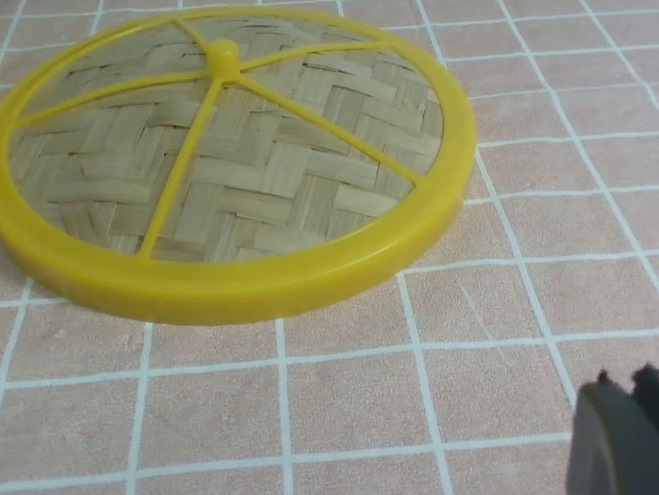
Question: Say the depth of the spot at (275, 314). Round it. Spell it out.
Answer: Twenty-nine centimetres

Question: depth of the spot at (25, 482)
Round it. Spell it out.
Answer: Twenty-four centimetres

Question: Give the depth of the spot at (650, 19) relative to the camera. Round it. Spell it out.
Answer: Forty-six centimetres

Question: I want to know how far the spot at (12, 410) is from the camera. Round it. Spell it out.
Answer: Twenty-six centimetres

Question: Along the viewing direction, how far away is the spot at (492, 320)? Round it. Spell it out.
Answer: Twenty-nine centimetres

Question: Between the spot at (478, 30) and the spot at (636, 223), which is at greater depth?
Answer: The spot at (478, 30)

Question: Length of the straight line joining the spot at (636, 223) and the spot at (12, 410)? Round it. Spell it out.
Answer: Twenty-five centimetres

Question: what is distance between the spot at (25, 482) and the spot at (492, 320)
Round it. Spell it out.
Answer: Seventeen centimetres

